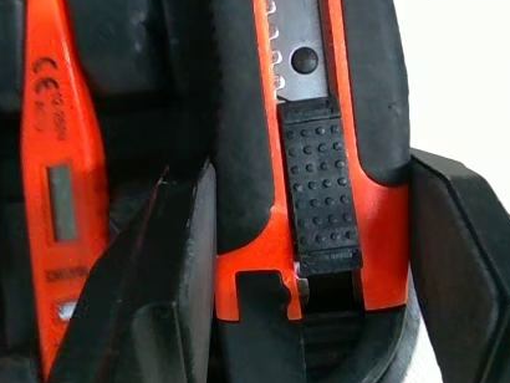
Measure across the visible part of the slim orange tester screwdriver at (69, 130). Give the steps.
Physical size ≈ 1.7 cm
Edge pixels: (21, 135), (99, 128)
Size in the image = √((99 − 21)² + (135 − 128)²) = 78 px
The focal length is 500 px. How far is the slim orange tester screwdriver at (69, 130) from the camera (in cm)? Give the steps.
Distance from the camera = focal length × physical size ÷ size in the image = 500 × 1.7 ÷ 78 = 10.9 cm
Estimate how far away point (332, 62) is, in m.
0.100
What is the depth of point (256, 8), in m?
0.102
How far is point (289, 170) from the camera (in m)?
0.097
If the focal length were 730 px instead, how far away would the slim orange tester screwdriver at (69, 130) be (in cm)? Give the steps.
Distance from the camera = focal length × physical size ÷ size in the image = 730 × 1.7 ÷ 78 = 15.9 cm
